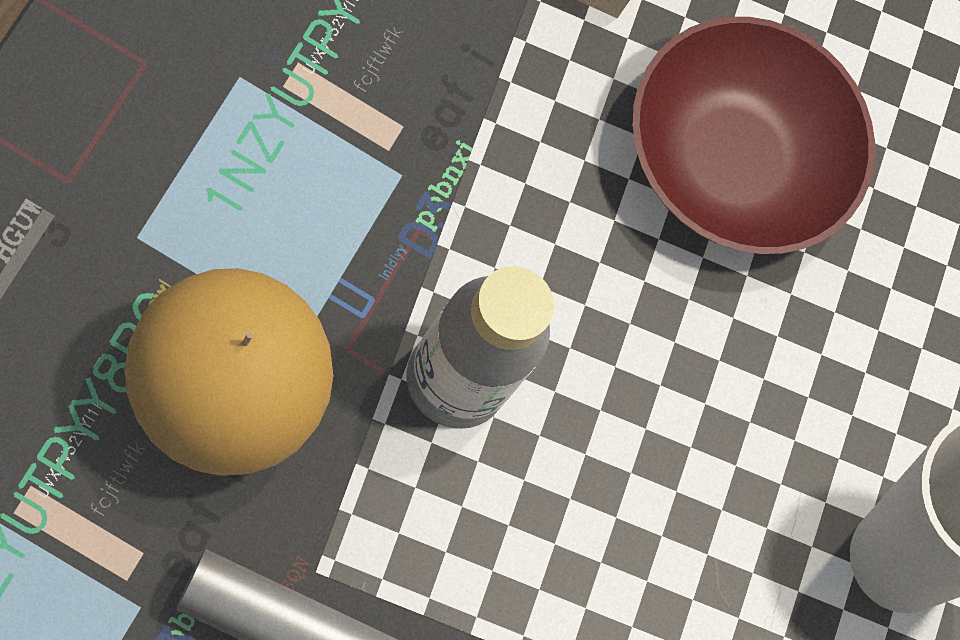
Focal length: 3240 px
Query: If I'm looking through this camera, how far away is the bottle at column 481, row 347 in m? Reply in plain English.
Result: The bottle at column 481, row 347 sits about 1.26 meters away.
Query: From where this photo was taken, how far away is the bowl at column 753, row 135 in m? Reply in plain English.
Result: Its depth is about 1.40 meters.
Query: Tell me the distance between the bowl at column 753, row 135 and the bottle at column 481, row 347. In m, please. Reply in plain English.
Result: Around 0.21 meters.
